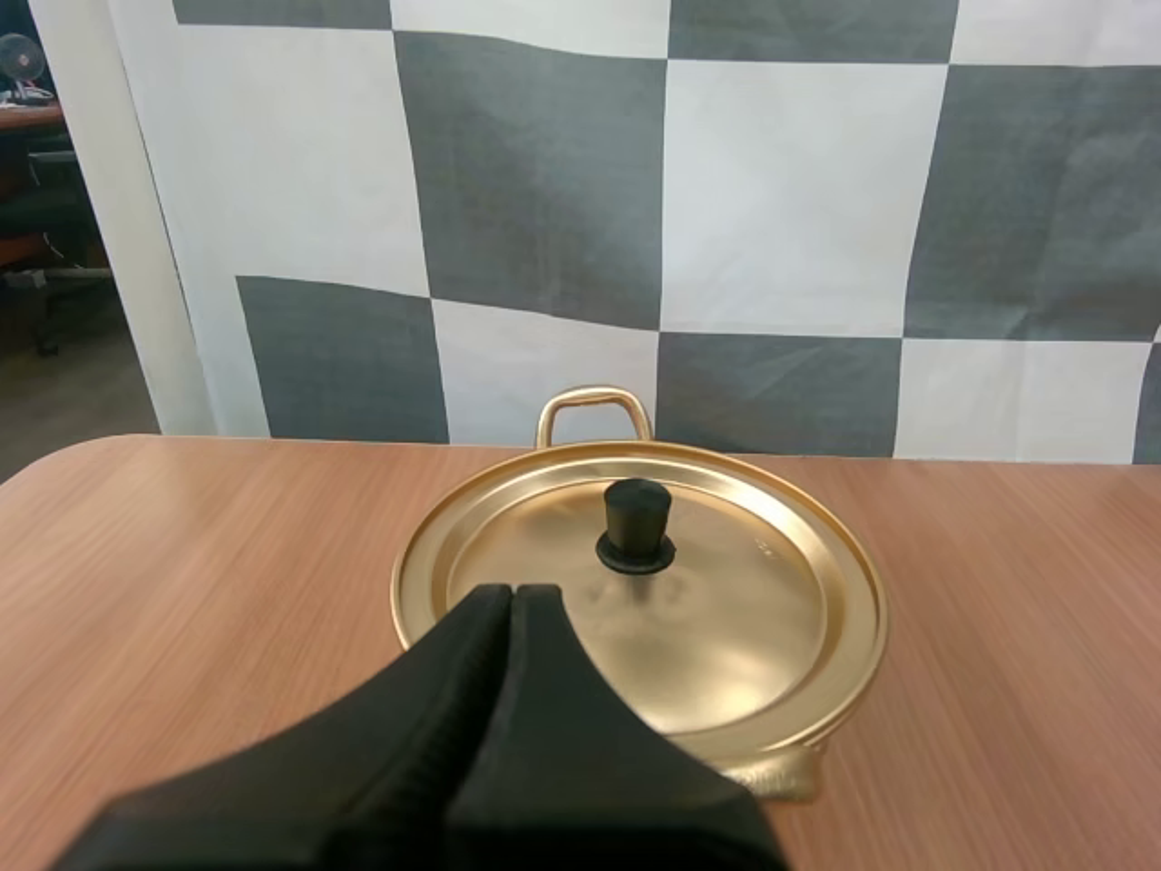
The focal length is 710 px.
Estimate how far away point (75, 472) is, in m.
0.430
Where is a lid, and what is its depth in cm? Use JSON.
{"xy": [728, 606], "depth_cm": 23.5}
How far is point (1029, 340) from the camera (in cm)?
44.1
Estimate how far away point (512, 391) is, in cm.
48.9
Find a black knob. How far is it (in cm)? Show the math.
Location: (635, 545)
Opposite edges: (635, 479), (635, 574)
Span in the image = 574 - 479 = 95 px
True span ~ 3.2 cm
Depth = focal length * true span / span in the image = 710 * 3.2 / 95 = 23.9 cm
